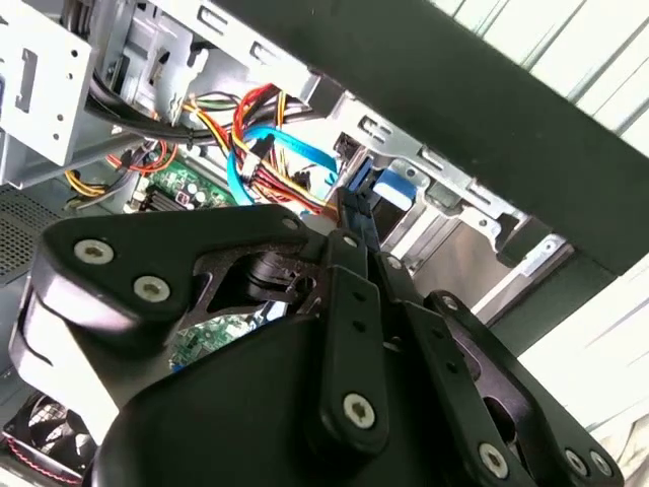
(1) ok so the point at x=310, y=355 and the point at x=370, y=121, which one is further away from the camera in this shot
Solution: The point at x=370, y=121
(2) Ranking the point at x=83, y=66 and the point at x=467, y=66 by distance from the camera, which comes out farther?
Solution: The point at x=83, y=66
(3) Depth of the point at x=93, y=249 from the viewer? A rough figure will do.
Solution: 7 centimetres
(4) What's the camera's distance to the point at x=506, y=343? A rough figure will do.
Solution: 16 centimetres
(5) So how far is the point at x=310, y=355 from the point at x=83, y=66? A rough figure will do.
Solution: 16 centimetres
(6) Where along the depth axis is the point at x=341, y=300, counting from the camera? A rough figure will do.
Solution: 9 centimetres
